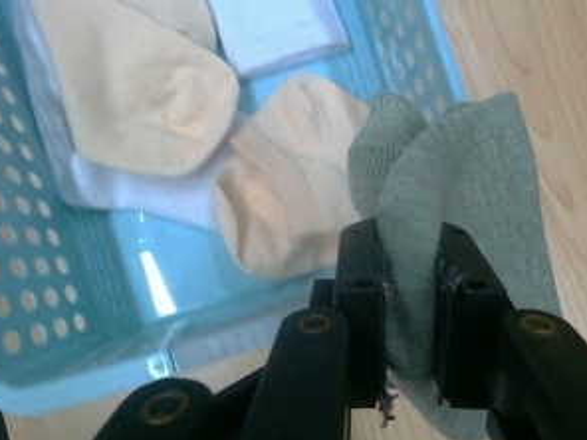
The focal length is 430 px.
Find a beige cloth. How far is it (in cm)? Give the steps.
Location: (286, 211)
Opposite edges: (282, 276), (298, 76)
Size in pixels = √((298 - 282)² + (276 - 76)²) = 201 px
Real size ≈ 11.6 cm
Distance = focal length × real size / size in pixels = 430 × 11.6 / 201 = 24.8 cm
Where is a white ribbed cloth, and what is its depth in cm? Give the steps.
Location: (278, 34)
Opposite edges: (221, 38), (348, 38)
Size in pixels = 348 - 221 = 127 px
Real size ≈ 7.2 cm
Distance = focal length × real size / size in pixels = 430 × 7.2 / 127 = 24.4 cm
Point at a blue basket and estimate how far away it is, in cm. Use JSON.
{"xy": [98, 308], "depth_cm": 23.2}
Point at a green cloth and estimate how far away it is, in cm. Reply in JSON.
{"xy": [425, 169], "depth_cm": 8.8}
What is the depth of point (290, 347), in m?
0.063
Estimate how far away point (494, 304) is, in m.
0.073
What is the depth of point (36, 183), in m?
0.216
